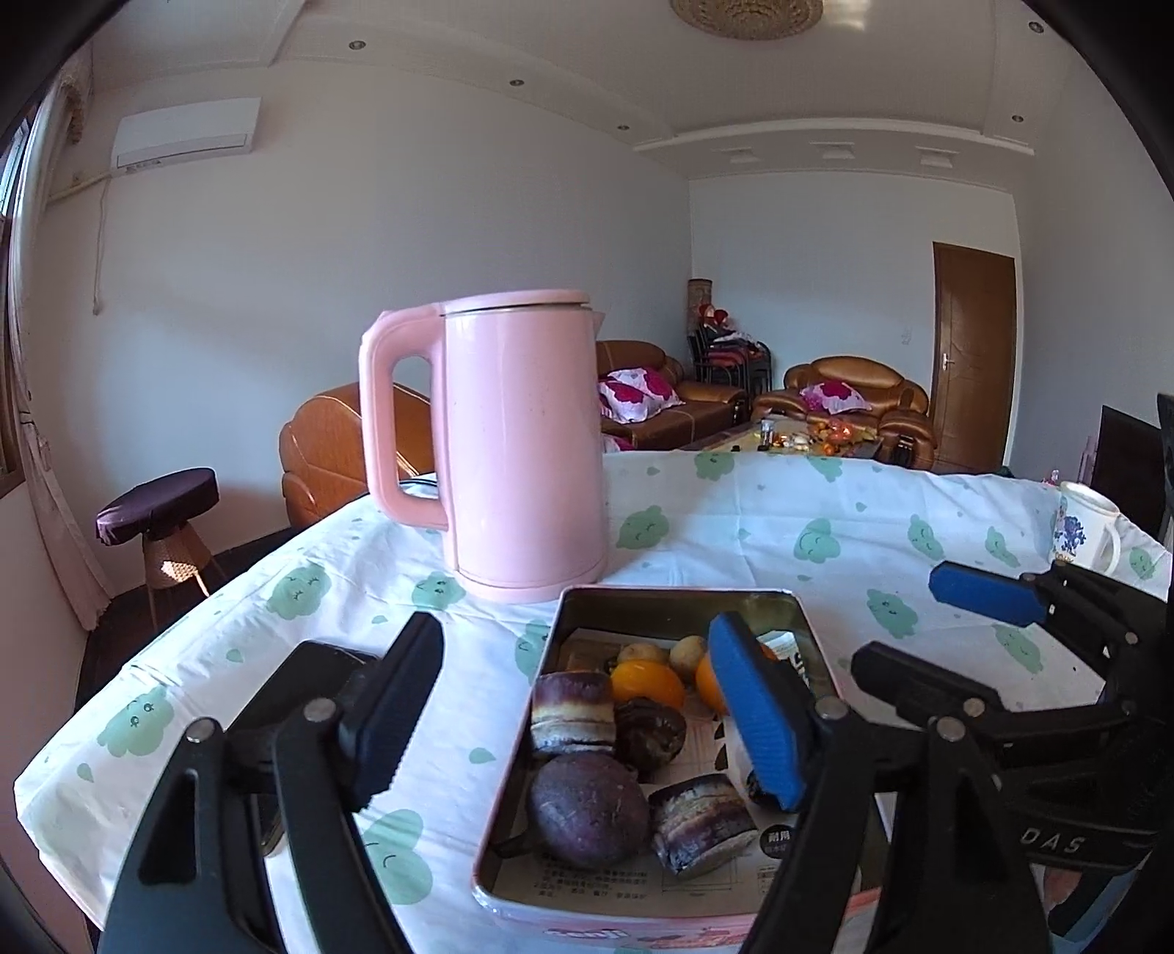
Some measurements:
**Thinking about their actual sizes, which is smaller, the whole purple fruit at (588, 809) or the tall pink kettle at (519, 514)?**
the whole purple fruit

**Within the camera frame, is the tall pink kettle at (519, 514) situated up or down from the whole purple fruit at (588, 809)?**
up

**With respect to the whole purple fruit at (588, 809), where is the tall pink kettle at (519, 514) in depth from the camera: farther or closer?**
farther

